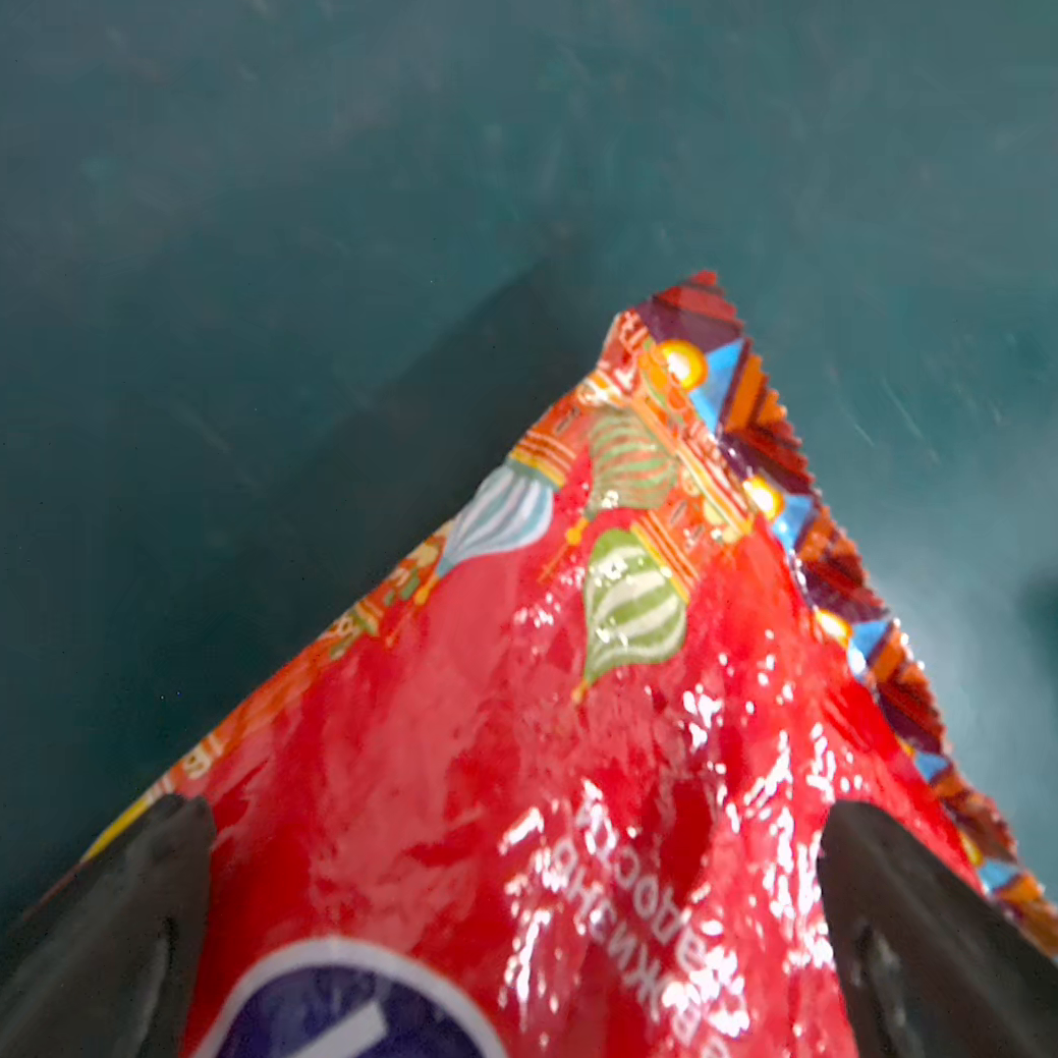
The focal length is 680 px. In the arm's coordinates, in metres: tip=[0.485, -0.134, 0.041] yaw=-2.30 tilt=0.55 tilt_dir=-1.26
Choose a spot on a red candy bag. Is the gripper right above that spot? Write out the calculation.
Red candy bag: pixel (524, 789)
Spot straight below the gripper: (520, 843)
Error right in the image ≈ -0.002 m
Error up in the image ≈ 0.011 m
Image right, in the arm's axes = (cos(yaw), sin(yaw)) = (cos(-2.30), sin(-2.30)) = (-0.666, -0.746)
Image up, in the arm's axes = (-sin(yaw), cos(yaw)) = (0.746, -0.666)
Move = error right × image right + error up × image up = -0.002 × (-0.666, -0.746) + 0.011 × (0.746, -0.666) = (0.010, -0.006) m
Goal = tip + move = (0.485, -0.134) + (0.010, -0.006) = (0.495, -0.140) m
Distance to move = √(0.010² + (-0.006)²) = 0.012 m
Lined up (within 0.02 m)? 0.012 < 0.02, so yes
